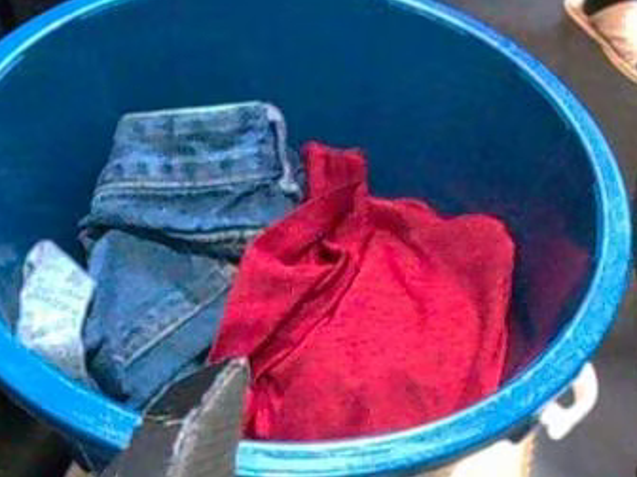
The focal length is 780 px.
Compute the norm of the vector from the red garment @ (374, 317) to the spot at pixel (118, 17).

8 inches

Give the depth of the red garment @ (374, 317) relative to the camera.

18 inches

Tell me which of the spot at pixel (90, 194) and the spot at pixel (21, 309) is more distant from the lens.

The spot at pixel (90, 194)

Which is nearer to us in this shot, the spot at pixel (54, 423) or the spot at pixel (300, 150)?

The spot at pixel (54, 423)

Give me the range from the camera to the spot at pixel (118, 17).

17 inches

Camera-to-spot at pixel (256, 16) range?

19 inches

